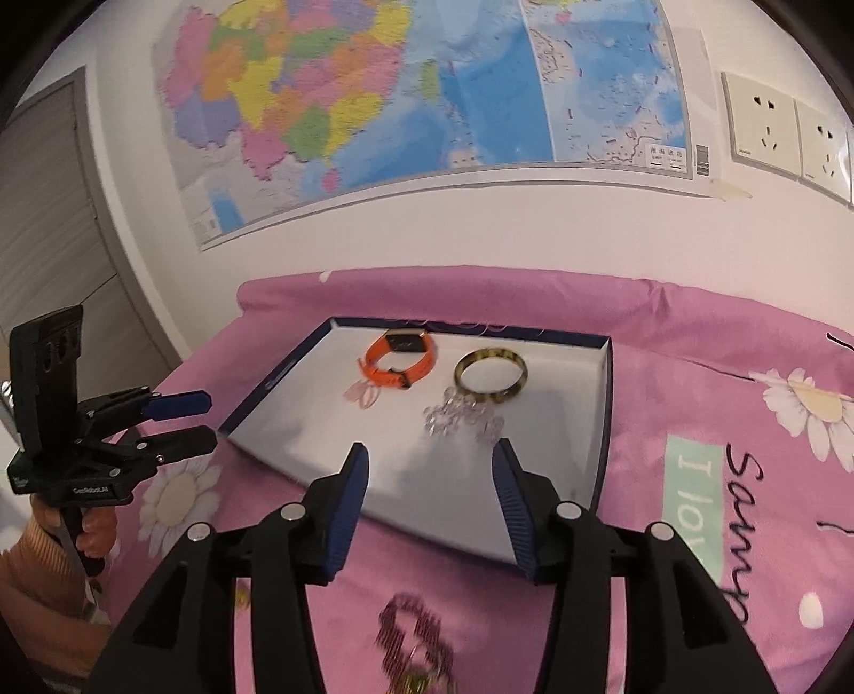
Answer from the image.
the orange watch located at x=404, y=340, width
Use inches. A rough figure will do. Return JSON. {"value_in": 3}
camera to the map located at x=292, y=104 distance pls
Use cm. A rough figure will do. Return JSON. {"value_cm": 30}
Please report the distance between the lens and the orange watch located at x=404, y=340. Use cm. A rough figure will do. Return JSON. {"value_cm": 32}
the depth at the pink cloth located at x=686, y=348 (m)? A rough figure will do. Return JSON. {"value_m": 0.25}
